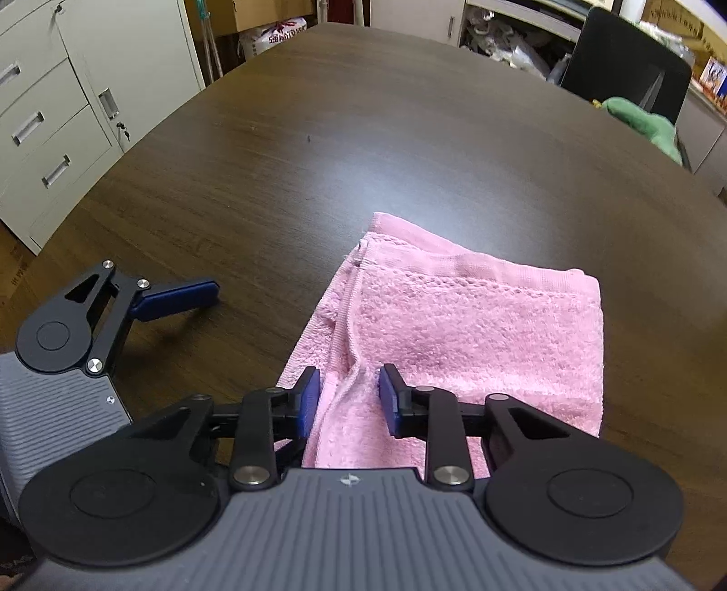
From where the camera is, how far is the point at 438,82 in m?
0.339

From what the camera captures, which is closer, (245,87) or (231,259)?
(231,259)

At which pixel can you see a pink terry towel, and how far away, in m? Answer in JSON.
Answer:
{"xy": [477, 327], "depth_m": 0.153}

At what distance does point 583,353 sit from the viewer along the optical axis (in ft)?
0.465

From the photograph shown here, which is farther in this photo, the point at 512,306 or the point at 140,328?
the point at 140,328

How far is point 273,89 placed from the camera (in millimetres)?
326

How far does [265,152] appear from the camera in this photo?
27.0cm

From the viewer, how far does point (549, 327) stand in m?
0.151

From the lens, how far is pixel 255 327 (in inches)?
7.69

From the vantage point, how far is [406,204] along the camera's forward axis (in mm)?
241

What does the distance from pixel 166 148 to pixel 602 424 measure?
43.6 centimetres

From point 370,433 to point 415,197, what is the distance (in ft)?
0.578

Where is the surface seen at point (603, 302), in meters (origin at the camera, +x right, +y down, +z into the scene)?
(0.190, 0.004, 0.206)

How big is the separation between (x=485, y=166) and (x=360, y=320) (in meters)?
0.192

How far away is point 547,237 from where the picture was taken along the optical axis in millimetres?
231

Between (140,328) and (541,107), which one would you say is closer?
(140,328)

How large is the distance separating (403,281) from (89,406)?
0.536 ft

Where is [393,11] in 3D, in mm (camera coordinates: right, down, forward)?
(173, -1219, 1051)
